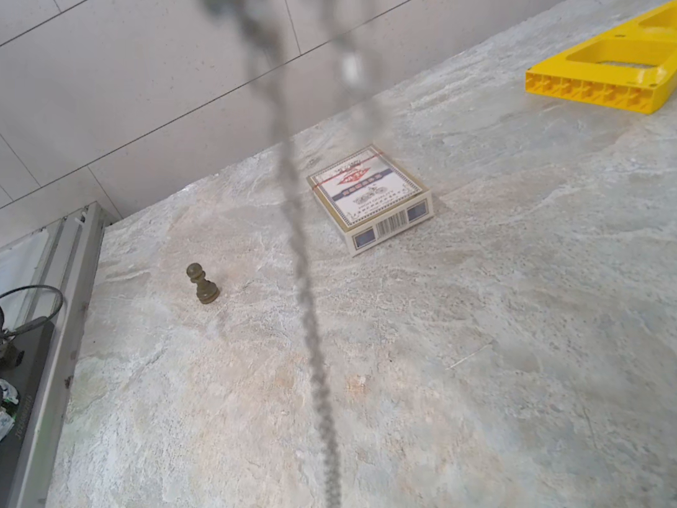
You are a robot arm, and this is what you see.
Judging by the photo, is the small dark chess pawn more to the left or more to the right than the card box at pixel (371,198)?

left

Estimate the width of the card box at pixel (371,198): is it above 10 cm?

no

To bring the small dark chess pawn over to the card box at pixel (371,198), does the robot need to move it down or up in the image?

up

